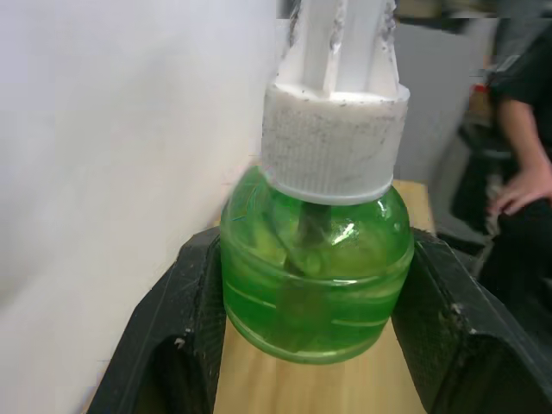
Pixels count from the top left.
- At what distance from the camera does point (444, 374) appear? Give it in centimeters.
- 6.2 centimeters
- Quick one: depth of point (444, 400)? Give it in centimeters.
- 6.4 centimeters
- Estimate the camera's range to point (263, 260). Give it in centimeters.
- 6.6 centimeters
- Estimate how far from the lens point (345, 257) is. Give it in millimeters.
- 64 millimeters
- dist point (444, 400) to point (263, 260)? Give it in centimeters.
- 4.3 centimeters
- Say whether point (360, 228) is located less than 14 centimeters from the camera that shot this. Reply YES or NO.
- YES
